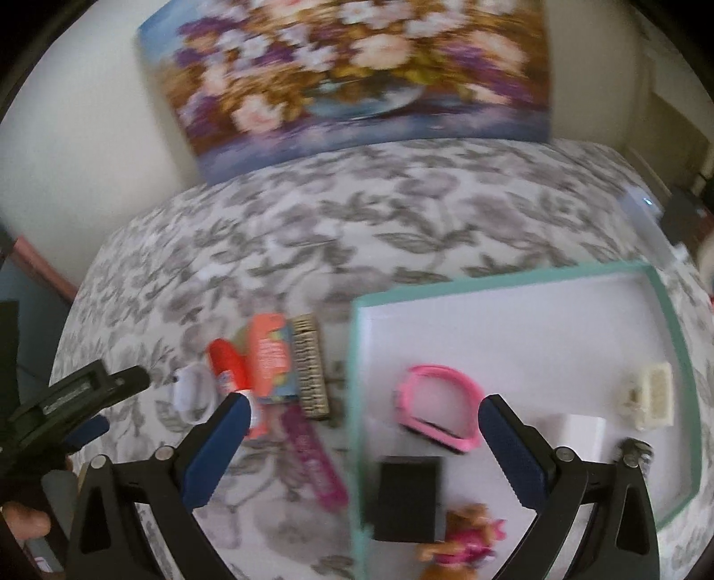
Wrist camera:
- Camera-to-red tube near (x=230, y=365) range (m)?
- 0.183 m
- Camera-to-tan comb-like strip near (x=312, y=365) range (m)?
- 0.192 m
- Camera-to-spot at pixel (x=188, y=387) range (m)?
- 0.208 m
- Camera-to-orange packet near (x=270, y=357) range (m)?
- 0.194 m
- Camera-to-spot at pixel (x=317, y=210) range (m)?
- 0.298 m
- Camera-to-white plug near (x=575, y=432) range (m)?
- 0.118 m
